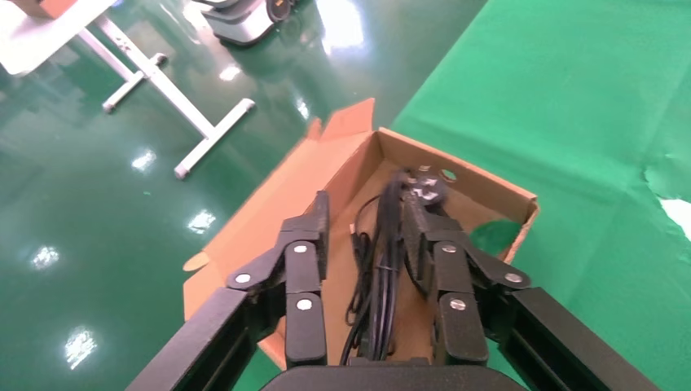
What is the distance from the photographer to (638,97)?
368 millimetres

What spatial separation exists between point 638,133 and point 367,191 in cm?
28.2

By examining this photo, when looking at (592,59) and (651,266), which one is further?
(592,59)

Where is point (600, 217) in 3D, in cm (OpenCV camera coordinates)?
(23.7, 1.6, 32.8)

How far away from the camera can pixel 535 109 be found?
39.9cm

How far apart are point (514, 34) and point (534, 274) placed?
317 millimetres

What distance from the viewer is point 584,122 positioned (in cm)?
37.4

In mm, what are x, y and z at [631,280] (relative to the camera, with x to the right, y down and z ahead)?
(242, 69, 298)

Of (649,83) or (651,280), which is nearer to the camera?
(651,280)

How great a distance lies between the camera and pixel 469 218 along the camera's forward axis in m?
0.36

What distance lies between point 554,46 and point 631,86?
0.10 m

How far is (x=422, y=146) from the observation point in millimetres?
372

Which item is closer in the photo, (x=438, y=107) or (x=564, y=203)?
(x=564, y=203)

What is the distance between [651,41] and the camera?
39.2 centimetres

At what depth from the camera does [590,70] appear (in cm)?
40.1

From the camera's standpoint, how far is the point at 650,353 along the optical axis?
27.3 cm

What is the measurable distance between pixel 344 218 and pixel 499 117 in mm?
214
